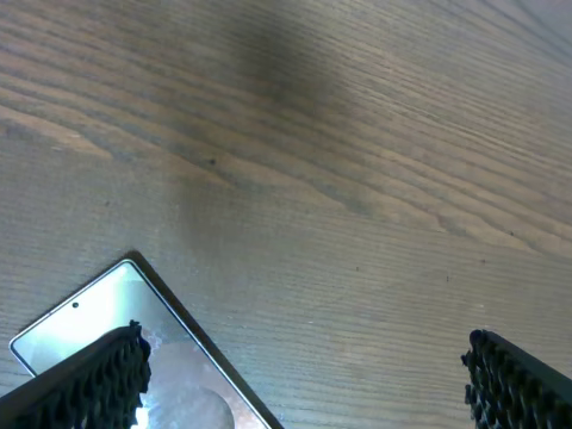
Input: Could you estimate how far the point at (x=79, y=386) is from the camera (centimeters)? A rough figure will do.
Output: 7 cm
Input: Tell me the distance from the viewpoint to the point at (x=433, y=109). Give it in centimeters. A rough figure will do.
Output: 31 cm
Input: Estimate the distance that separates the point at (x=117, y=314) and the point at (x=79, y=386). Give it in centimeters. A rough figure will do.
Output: 18 cm
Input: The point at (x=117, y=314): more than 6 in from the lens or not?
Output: yes
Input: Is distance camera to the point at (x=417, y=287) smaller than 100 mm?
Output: no
